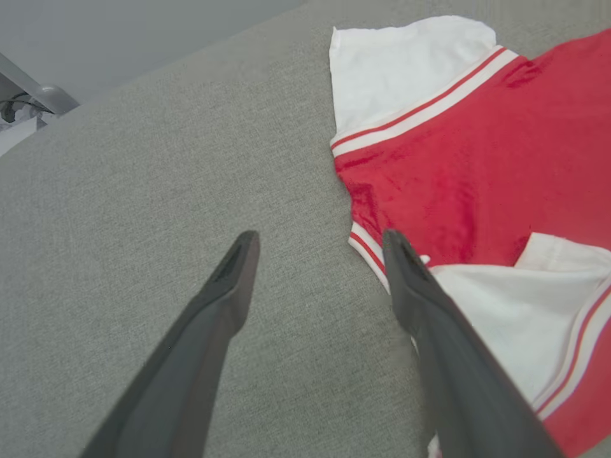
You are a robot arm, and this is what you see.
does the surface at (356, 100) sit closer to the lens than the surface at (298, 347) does No
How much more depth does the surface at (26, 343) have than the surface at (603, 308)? 6.1 cm
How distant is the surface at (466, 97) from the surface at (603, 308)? 17.0 cm
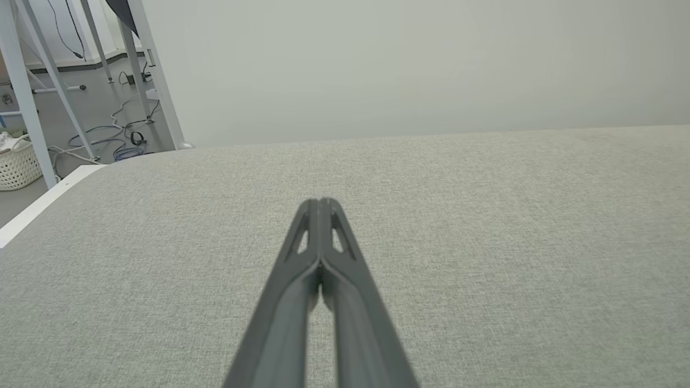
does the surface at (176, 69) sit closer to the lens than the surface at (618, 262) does No
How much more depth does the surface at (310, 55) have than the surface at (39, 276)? 37.7 cm
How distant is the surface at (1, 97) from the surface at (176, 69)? 228.2 cm
